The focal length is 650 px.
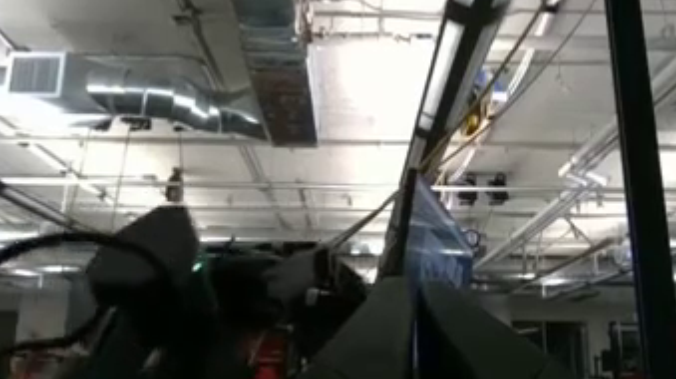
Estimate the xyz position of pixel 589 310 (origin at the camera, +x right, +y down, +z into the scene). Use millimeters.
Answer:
(2113, 1013, 5353)

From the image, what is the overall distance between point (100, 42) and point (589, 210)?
394.3cm

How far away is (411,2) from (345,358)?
10.670ft

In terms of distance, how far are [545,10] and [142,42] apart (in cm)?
223.6

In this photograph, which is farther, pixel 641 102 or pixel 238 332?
pixel 641 102

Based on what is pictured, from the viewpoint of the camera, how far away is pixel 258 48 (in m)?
3.169

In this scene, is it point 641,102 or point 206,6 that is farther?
point 206,6

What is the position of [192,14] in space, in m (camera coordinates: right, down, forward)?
(-0.775, -0.933, 3.484)

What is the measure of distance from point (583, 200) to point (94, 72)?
12.280ft

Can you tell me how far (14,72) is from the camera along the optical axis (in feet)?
11.639

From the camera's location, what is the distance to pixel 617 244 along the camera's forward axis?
5434mm

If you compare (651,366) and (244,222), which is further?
(244,222)

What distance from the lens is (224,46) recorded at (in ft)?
12.334

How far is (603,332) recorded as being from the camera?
17.273ft

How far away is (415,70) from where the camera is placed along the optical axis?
3703mm

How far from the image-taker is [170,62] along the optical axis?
153.50 inches

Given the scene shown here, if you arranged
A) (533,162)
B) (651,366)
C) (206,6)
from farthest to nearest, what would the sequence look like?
(533,162), (206,6), (651,366)

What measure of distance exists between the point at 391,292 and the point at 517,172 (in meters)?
5.172

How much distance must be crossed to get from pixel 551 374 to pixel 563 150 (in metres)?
4.886

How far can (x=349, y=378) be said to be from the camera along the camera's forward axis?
7.0cm

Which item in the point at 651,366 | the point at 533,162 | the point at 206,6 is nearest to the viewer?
the point at 651,366

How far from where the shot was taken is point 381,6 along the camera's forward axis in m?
3.195

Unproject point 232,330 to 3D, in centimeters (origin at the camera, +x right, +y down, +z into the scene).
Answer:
(-6.9, 9.2, 42.6)
